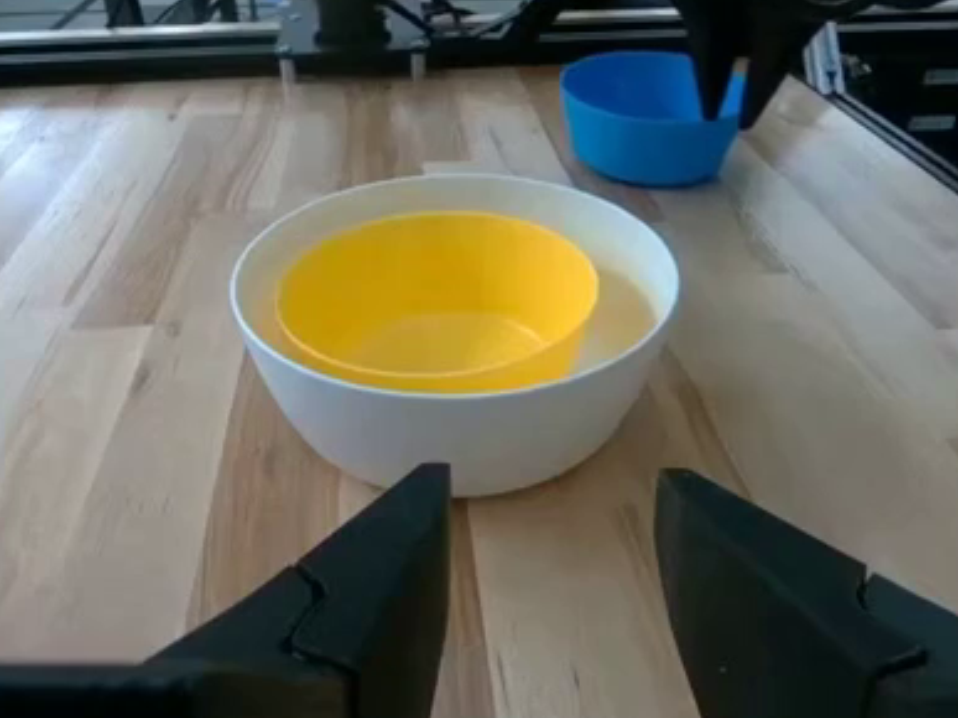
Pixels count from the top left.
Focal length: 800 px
Q: If the photo were rotated 360 degrees, which side would the blue bowl at pixel (x=642, y=137) end up on, left or right?
A: right
Q: If the robot turned its wrist camera as little as possible so that the blue bowl at pixel (x=642, y=137) just slipped out of view, would it turn right or left?
A: left
